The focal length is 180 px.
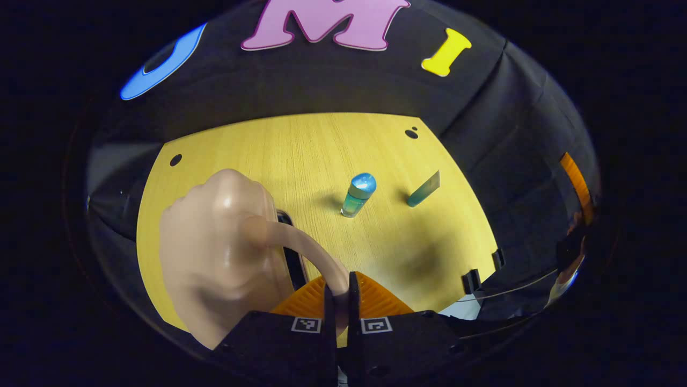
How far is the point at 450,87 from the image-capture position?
424 mm

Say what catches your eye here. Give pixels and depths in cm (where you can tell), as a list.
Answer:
- small bottle [358,195]
- suitcase [214,252]: 9.1 cm
- dark strip [292,252]
- teal tube [424,190]
- yellow wooden table [300,156]: 44.1 cm

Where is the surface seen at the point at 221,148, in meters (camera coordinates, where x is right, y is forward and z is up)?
(-0.368, 0.408, 0.168)

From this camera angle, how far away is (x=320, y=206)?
383 millimetres

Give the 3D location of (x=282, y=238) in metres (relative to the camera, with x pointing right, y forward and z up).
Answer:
(-0.044, 0.115, -0.034)

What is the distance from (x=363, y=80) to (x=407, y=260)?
56.6cm

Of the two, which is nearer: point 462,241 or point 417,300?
point 417,300

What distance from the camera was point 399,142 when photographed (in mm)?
539

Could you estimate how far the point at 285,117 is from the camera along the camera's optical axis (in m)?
0.50

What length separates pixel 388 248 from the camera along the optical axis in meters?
0.36

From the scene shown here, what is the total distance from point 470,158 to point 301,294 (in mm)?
964

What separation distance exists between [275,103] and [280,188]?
301 millimetres

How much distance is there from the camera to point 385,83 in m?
0.41

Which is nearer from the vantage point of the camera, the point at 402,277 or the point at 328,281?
the point at 328,281

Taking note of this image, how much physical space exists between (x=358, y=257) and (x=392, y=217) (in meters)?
0.14

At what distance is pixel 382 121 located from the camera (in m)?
0.58

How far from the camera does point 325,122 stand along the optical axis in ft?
1.71

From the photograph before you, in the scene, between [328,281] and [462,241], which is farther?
[462,241]
